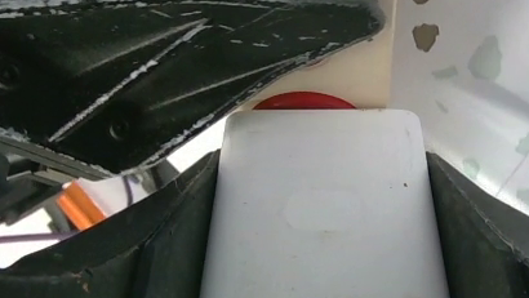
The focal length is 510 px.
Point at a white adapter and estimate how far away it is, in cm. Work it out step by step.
Location: (324, 259)
Edge pixels: (209, 237), (438, 234)
Span in pixels = √((438 − 209)² + (237 − 234)²) = 229 px
True span ≈ 5.1 cm
Distance = focal length × true span / span in pixels = 510 × 5.1 / 229 = 11.4 cm
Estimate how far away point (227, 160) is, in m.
0.126
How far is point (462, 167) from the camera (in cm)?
18.5
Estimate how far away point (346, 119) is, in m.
0.134
